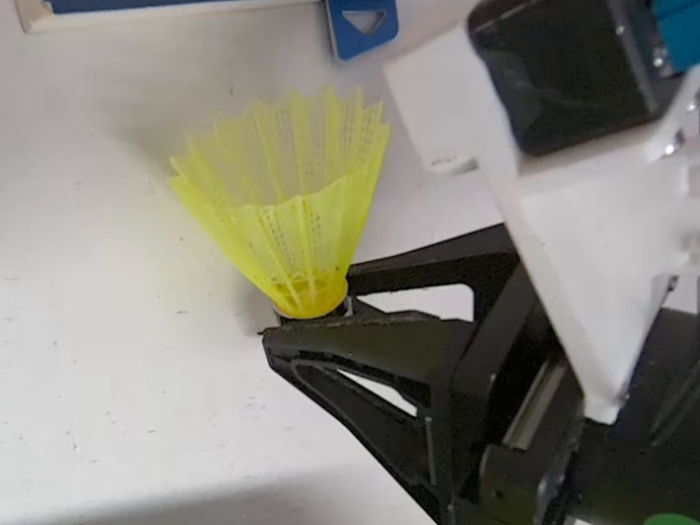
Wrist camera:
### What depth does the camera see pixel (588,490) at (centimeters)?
18.5 centimeters or so.

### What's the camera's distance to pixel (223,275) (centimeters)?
The camera is 23.7 centimeters from pixel (223,275).

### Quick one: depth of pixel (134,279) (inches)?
8.2 inches from the camera.

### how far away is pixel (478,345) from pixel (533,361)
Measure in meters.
roughly 0.014 meters

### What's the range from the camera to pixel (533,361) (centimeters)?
I'd say 18.2 centimeters.

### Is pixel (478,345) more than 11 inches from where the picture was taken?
no

